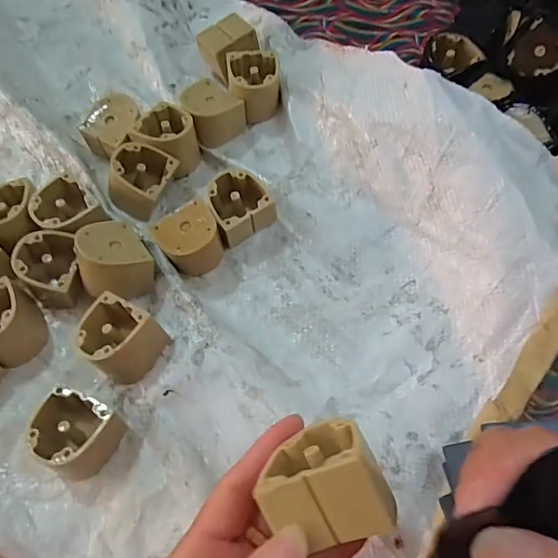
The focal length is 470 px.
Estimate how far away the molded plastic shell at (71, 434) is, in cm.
30.5
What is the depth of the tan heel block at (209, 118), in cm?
42.8
